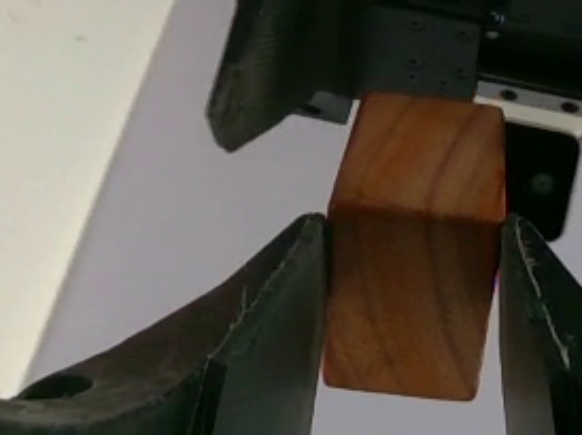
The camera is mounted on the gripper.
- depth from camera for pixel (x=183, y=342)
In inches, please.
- Approximately 3.7 inches
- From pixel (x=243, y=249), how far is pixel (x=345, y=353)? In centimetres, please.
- Approximately 62.4 centimetres
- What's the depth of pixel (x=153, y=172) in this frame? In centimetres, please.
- Approximately 80.4 centimetres
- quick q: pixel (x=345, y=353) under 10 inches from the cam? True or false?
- True
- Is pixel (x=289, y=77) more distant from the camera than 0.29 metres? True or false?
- False
